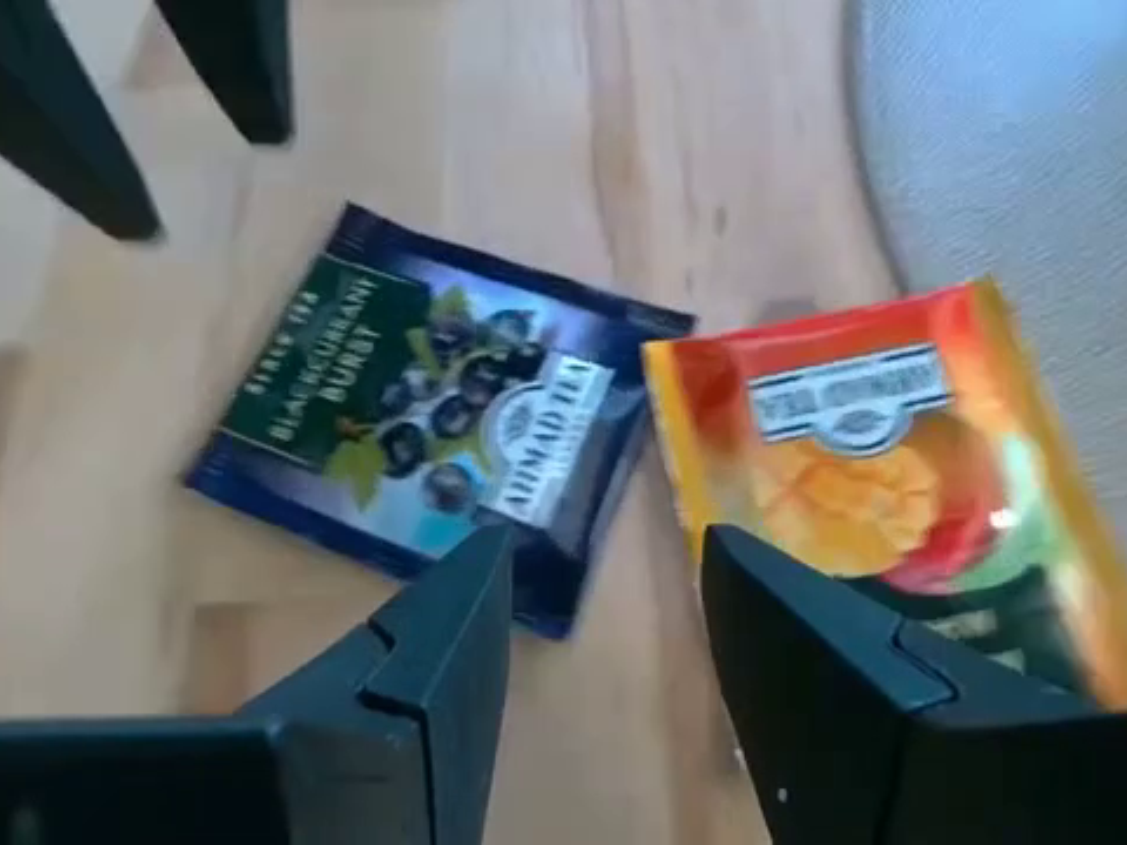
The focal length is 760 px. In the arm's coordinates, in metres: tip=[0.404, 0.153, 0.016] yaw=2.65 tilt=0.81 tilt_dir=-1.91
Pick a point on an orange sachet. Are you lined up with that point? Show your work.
Orange sachet: pixel (909, 494)
Where the gripper would land if lowered vertically: (629, 585)
Error right in the image ≈ 0.047 m
Error up in the image ≈ 0.014 m
Image right, in the arm's axes = (cos(yaw), sin(yaw)) = (cos(2.65), sin(2.65)) = (-0.882, 0.472)
Image up, in the arm's axes = (-sin(yaw), cos(yaw)) = (-0.472, -0.882)
Move = error right · image right + error up · image up = 0.047 · (-0.882, 0.472) + 0.014 · (-0.472, -0.882) = (-0.048, 0.010) m
Target = tip + move = (0.404, 0.153) + (-0.048, 0.010) = (0.356, 0.163) m
Distance to move = √((-0.048)² + 0.010²) = 0.049 m
Lined up (within 0.02 m)? 0.049 ≥ 0.02, so no
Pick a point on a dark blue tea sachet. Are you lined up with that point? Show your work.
Dark blue tea sachet: pixel (414, 423)
Where the gripper would land if lowered vertically: (629, 585)
Error right in the image ≈ -0.038 m
Error up in the image ≈ 0.030 m
Image right, in the arm's axes = (cos(yaw), sin(yaw)) = (cos(2.65), sin(2.65)) = (-0.882, 0.472)
Image up, in the arm's axes = (-sin(yaw), cos(yaw)) = (-0.472, -0.882)
Move = error right · image right + error up · image up = -0.038 · (-0.882, 0.472) + 0.030 · (-0.472, -0.882) = (0.019, -0.044) m
Target = tip + move = (0.404, 0.153) + (0.019, -0.044) = (0.423, 0.109) m
Distance to move = √(0.019² + (-0.044)²) = 0.048 m
Lined up (within 0.02 m)? 0.048 ≥ 0.02, so no
